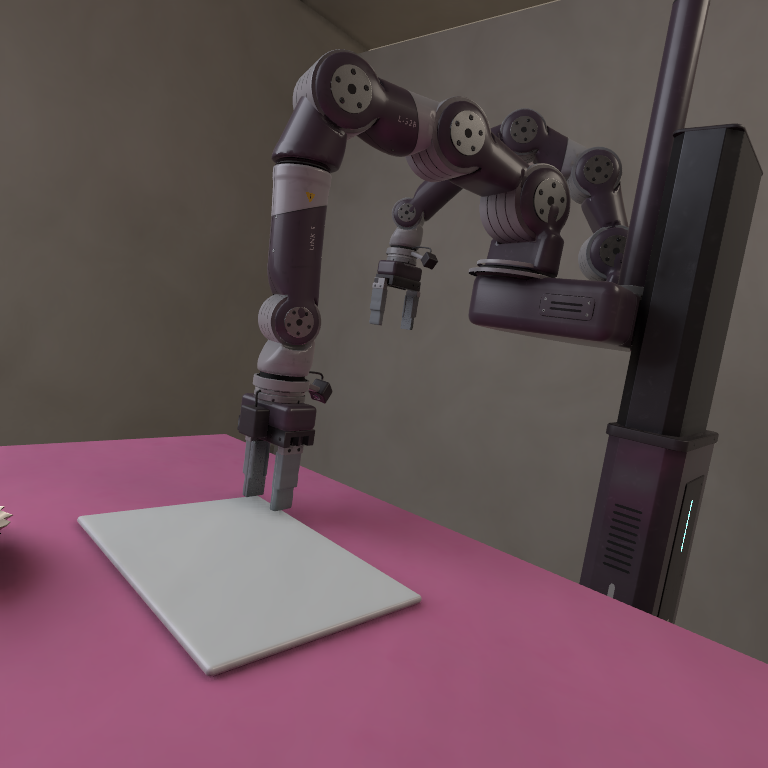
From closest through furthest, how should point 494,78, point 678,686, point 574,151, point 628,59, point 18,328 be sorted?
point 678,686 → point 574,151 → point 628,59 → point 18,328 → point 494,78

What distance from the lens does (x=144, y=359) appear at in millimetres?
2653

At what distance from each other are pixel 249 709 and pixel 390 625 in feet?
0.51

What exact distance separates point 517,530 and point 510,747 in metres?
2.06

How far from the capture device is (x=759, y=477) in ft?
5.89

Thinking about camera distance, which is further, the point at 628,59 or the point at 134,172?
the point at 134,172

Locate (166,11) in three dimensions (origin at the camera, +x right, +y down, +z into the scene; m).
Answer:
(-0.949, -1.625, 2.437)

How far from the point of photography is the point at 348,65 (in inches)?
24.89

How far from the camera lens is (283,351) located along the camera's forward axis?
664mm

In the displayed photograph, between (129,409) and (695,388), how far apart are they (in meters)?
2.48

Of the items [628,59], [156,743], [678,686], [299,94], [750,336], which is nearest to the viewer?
[156,743]

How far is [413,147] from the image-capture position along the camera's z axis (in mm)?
708

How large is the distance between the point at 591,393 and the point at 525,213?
152.1 centimetres

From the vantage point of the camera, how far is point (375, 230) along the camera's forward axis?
2876 millimetres

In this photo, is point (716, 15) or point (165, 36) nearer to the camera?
point (716, 15)

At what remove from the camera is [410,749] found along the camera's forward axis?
345 millimetres

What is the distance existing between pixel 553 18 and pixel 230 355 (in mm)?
2151

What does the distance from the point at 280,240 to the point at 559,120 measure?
201.0 centimetres

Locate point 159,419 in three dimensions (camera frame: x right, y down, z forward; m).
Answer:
(-1.112, 0.176, 2.768)

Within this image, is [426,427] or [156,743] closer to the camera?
[156,743]

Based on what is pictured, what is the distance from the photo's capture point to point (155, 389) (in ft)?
8.93

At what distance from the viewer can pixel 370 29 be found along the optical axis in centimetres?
310.5

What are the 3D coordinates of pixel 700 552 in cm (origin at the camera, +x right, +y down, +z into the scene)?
(107.5, 57.2, 189.8)
